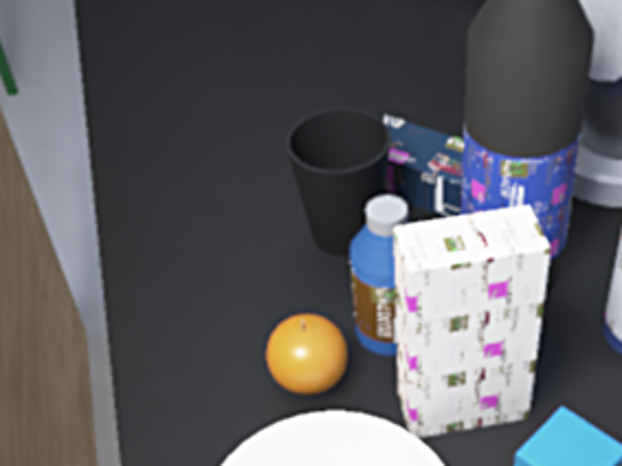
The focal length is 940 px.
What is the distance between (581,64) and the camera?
0.649m

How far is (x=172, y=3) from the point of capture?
1218 millimetres

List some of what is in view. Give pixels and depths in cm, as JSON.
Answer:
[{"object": "bottle", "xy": [528, 89], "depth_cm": 65.0}, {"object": "cup", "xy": [341, 190], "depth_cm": 78.6}, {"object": "box", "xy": [469, 319], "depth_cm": 62.1}]

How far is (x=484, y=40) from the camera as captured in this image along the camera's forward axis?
0.653m

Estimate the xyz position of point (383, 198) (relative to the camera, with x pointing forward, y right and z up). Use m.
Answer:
(0.705, 0.055, 0.025)

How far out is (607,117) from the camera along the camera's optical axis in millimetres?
841

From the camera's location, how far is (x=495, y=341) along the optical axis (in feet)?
2.102

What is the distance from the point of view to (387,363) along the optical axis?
2.489 feet

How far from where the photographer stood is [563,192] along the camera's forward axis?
2.385 ft

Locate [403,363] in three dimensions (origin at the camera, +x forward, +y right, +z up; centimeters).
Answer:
(67.7, 6.8, -9.5)

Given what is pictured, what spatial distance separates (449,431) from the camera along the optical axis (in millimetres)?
706
